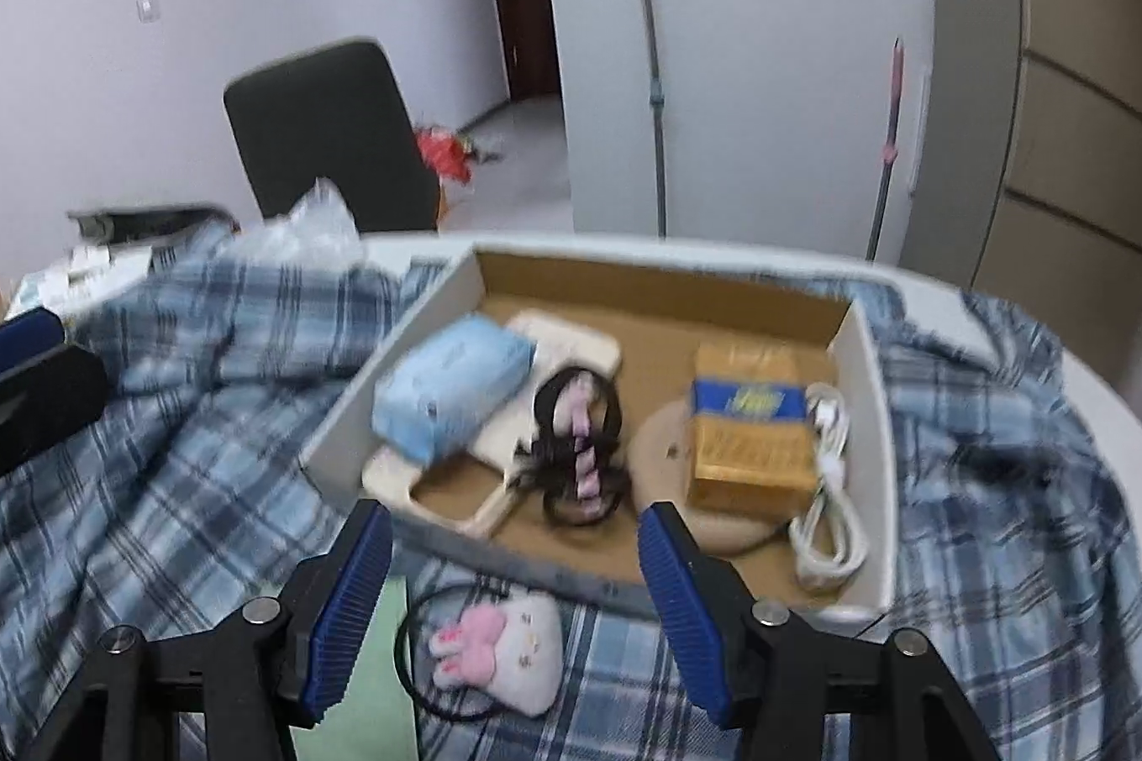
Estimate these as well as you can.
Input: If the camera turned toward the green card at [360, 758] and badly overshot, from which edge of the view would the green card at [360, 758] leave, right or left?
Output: Right
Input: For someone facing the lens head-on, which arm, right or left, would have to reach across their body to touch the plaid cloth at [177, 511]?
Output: Left
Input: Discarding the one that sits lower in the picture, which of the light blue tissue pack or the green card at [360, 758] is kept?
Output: The light blue tissue pack
